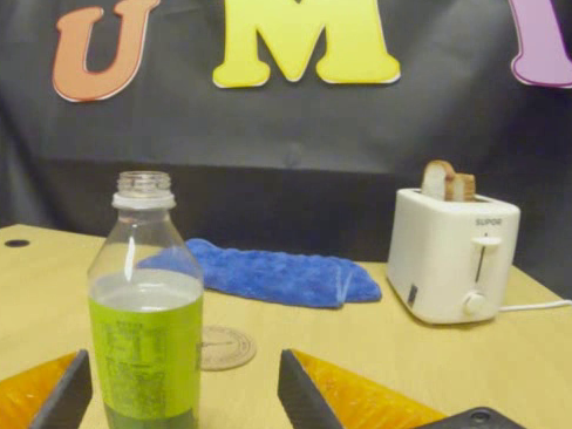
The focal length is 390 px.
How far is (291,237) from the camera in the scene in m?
0.621

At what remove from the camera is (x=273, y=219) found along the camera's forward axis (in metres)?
0.620

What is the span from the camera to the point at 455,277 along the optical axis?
36.0cm

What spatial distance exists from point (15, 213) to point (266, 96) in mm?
710

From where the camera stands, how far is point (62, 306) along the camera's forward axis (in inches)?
14.41

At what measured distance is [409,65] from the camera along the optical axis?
20.61 inches

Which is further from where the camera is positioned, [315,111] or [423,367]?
[315,111]

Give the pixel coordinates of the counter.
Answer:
[494,382]

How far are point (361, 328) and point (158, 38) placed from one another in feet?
2.207

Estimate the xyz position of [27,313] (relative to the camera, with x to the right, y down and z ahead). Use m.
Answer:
(-0.275, 0.132, 0.330)

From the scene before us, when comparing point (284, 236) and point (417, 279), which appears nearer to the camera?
point (417, 279)

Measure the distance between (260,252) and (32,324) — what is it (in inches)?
13.23

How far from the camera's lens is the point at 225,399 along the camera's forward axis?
0.253 metres

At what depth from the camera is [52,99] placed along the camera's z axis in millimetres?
708

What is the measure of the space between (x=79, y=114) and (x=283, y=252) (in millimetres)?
541

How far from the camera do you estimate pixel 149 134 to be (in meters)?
0.654

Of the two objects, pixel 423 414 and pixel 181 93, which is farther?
pixel 181 93

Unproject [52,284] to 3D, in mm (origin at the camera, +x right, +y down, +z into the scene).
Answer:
(-306, 113, 426)
